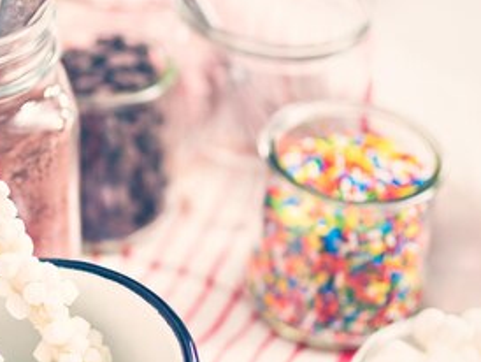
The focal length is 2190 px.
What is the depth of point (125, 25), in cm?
77.7
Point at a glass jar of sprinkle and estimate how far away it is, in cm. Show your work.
Location: (343, 222)
Opposite edges: (323, 347), (358, 106)
Size in the image = sqrt((358 - 323)^2 + (347 - 106)^2) = 244 px
Real size: about 7.7 cm
Depth = focal length * real size / size in the image = 2190 * 7.7 / 244 = 69.1 cm
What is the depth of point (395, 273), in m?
0.690
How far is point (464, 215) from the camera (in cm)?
72.0
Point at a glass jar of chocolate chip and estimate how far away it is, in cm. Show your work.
Location: (122, 132)
Opposite edges: (122, 34), (122, 239)
Size in the image = 239 - 34 = 205 px
Real size: about 6.9 cm
Depth = focal length * real size / size in the image = 2190 * 6.9 / 205 = 73.7 cm
